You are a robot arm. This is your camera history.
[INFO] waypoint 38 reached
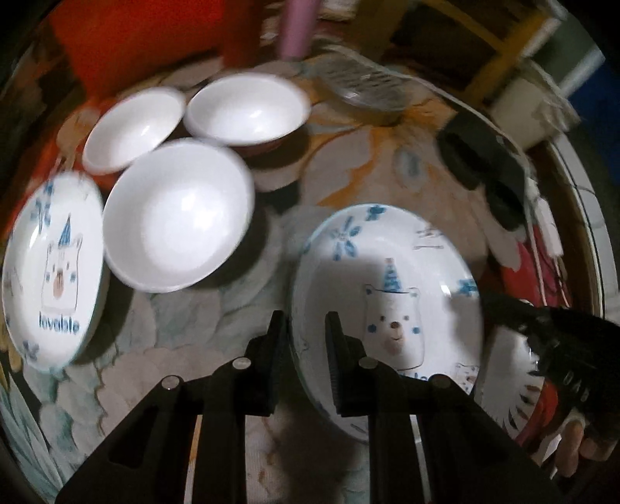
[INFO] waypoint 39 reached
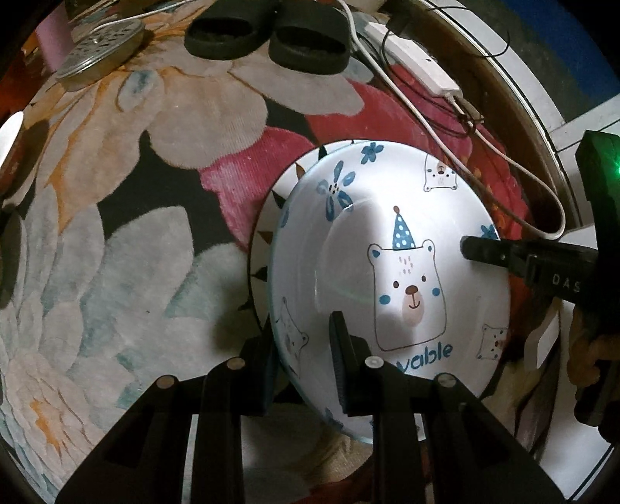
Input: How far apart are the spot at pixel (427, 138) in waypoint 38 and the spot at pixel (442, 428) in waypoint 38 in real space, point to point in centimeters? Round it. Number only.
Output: 36
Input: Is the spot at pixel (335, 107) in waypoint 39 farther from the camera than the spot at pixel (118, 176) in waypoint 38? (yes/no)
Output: Yes.
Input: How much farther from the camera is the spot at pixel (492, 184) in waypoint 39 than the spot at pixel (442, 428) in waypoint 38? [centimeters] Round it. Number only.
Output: 22
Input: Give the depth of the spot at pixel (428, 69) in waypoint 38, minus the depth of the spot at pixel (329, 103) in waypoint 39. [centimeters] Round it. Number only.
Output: 21
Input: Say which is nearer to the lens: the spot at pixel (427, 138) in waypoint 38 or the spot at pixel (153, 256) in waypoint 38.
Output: spot at pixel (153, 256) in waypoint 38
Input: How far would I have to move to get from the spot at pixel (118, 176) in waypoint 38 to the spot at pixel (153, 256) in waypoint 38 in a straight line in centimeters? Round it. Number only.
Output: 8
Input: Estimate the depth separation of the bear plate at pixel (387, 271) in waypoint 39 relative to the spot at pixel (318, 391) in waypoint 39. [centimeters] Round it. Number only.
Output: 5
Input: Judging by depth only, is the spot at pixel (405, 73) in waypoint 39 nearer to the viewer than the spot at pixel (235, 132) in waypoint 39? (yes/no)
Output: No.
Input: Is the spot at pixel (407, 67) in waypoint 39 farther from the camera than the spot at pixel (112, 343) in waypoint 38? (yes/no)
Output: Yes.
